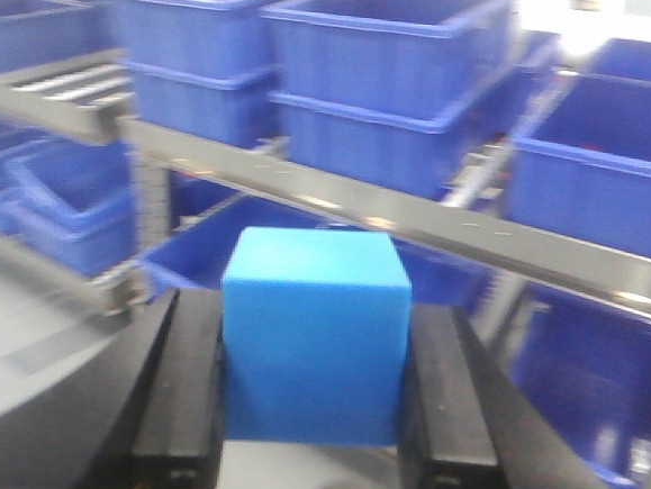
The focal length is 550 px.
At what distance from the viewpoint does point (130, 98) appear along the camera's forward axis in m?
1.424

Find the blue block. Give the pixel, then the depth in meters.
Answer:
(315, 311), 0.097 meters

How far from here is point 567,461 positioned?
0.244 ft

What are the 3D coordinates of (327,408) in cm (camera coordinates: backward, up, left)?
(-10.6, -3.1, 0.0)

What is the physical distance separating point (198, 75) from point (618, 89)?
0.927 meters

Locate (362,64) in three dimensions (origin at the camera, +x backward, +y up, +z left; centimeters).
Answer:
(-96.6, 31.5, -6.5)

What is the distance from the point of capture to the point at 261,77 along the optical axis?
1.157m

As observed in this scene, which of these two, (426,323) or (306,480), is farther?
(306,480)

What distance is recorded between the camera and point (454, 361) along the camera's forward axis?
0.096 m

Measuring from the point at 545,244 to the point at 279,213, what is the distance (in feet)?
3.568

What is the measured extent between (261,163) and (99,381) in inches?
45.63

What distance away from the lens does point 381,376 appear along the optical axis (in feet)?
0.337

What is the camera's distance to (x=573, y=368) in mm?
1591

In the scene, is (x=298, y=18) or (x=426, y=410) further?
(x=298, y=18)

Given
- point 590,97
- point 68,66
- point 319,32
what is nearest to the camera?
point 319,32

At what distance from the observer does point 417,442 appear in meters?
0.086

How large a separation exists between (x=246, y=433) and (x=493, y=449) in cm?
5.0

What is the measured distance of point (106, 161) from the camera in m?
2.039
